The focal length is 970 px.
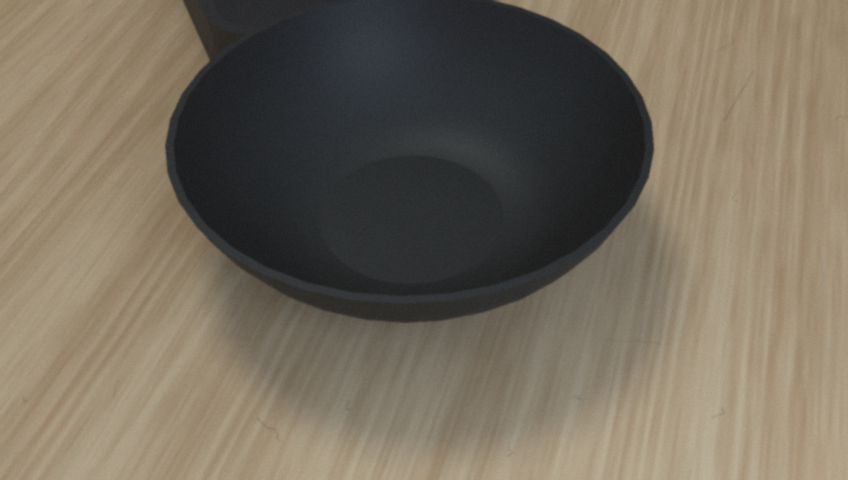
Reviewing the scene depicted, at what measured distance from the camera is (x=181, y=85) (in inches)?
17.95

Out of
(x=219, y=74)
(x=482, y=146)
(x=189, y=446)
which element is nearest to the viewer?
(x=189, y=446)

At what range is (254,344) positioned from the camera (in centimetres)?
34.8

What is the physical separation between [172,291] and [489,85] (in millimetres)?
157

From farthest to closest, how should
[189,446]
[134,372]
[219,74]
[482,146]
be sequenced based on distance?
[482,146] → [219,74] → [134,372] → [189,446]

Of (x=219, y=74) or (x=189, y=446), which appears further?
(x=219, y=74)

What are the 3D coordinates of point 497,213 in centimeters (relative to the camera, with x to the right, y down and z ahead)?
(2.9, -1.1, 38.8)

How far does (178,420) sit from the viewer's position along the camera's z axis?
32.5 centimetres

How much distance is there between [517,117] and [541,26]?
0.04 metres

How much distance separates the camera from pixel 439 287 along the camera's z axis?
0.36 metres

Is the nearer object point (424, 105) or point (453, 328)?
point (453, 328)

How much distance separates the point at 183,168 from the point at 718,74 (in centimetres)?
25.6

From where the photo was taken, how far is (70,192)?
405 mm

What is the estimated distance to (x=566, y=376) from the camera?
13.25 inches

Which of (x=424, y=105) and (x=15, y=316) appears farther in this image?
(x=424, y=105)

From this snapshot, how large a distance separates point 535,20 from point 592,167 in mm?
70

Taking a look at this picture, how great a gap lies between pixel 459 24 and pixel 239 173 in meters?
0.12

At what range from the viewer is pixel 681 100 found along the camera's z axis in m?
0.45

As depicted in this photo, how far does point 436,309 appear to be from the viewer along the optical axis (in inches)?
11.78

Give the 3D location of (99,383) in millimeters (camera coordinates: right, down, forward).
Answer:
(-112, 50, 336)

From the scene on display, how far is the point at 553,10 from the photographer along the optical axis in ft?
1.63

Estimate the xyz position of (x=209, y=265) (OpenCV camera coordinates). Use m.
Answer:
(-0.083, 0.010, 0.375)

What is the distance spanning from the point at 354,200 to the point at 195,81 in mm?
77
